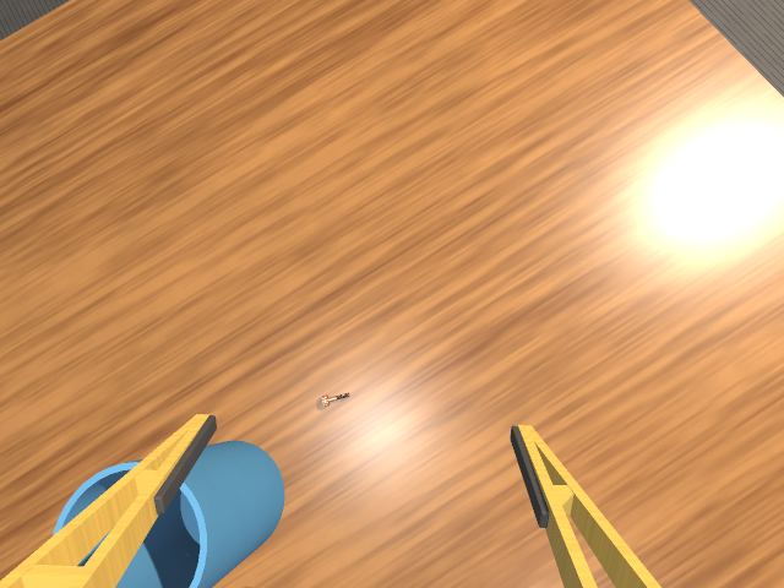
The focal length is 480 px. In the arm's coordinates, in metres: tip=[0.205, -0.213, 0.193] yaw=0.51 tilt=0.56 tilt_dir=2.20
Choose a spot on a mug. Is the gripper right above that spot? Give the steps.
Mug: at (224, 510)
Going straight down, the gripper lands at: (402, 410)
Error right in the image ~ -0.074 m
Error up in the image ~ -0.044 m
Image right, in the arm's axes = (cos(yaw), sin(yaw)) = (cos(0.51), sin(0.51)) = (0.873, 0.488)
Image up, in the arm's axes = (-sin(yaw), cos(yaw)) = (-0.488, 0.873)
Move = error right * image right + error up * image up = -0.074 * (0.873, 0.488) + (-0.044) * (-0.488, 0.873) = (-0.043, -0.075) m
Goal = tip + move = (0.205, -0.213) + (-0.043, -0.075) = (0.162, -0.288) m
Length of the move = sqrt((-0.043)**2 + (-0.075)**2) = 0.086 m
Lined up (within 0.02 m)? 0.086 >= 0.02, so no
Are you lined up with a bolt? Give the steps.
Bolt: at (333, 398)
Going straight down, the gripper lands at: (402, 410)
Error right in the image ~ -0.044 m
Error up in the image ~ 0.006 m
Image right, in the arm's axes = (cos(yaw), sin(yaw)) = (cos(0.51), sin(0.51)) = (0.873, 0.488)
Image up, in the arm's axes = (-sin(yaw), cos(yaw)) = (-0.488, 0.873)
Move = error right * image right + error up * image up = -0.044 * (0.873, 0.488) + 0.006 * (-0.488, 0.873) = (-0.041, -0.016) m
Goal = tip + move = (0.205, -0.213) + (-0.041, -0.016) = (0.164, -0.229) m
Length of the move = sqrt((-0.041)**2 + (-0.016)**2) = 0.044 m
Lined up (within 0.02 m)? 0.044 >= 0.02, so no
